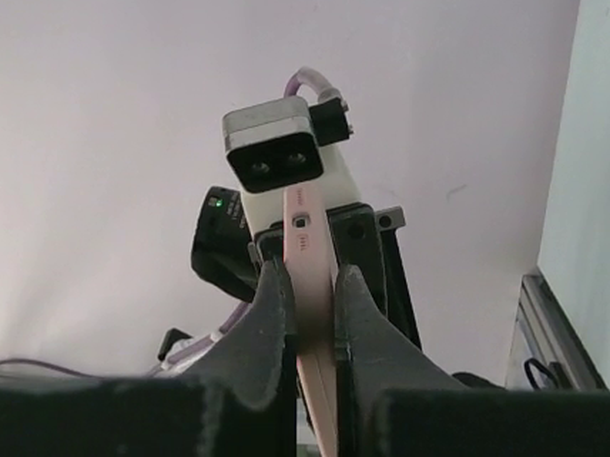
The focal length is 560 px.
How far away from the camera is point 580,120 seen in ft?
1.98

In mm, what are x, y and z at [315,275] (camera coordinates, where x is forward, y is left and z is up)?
(130, -3, -11)

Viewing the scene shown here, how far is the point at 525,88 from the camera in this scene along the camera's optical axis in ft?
2.39

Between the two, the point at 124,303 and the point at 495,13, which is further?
the point at 124,303

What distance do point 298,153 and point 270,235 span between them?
42mm

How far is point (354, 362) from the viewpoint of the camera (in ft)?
0.27

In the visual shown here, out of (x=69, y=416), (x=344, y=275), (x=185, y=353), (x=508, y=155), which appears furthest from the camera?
(x=508, y=155)

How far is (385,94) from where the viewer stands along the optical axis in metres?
0.76

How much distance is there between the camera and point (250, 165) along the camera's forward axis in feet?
0.89

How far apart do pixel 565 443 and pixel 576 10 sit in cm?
78.8

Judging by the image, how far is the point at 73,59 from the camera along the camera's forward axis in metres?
0.78

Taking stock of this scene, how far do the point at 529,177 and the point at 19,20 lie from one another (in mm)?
743

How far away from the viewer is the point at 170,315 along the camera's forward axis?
0.91m

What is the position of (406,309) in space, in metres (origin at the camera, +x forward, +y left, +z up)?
(0.303, -0.055, -0.044)

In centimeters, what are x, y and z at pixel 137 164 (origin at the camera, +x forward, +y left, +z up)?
(82.3, 24.5, 9.4)

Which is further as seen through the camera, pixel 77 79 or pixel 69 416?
pixel 77 79

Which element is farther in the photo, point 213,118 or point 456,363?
point 456,363

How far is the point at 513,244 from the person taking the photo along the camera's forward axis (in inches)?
31.66

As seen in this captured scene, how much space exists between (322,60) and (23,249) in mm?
563

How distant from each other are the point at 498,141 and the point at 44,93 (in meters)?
0.65

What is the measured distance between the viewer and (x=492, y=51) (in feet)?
2.37

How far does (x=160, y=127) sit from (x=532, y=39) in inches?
20.53

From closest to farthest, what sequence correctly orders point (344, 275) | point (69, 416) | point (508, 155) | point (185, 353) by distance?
point (69, 416) < point (344, 275) < point (185, 353) < point (508, 155)
